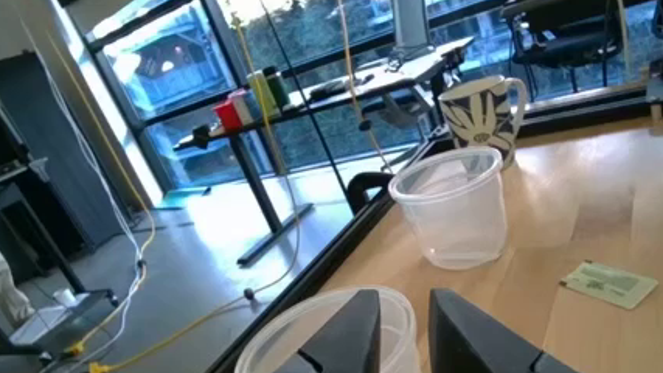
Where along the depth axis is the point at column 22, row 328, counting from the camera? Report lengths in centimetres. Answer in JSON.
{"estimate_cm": 305.1}
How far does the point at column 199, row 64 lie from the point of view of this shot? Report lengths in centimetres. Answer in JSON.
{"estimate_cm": 442.7}
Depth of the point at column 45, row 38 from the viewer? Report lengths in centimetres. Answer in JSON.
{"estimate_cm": 465.4}
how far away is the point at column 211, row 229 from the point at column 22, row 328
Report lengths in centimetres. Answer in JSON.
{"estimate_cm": 140.9}
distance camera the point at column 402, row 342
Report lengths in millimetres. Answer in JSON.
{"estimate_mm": 257}
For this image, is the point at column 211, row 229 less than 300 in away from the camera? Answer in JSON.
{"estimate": true}
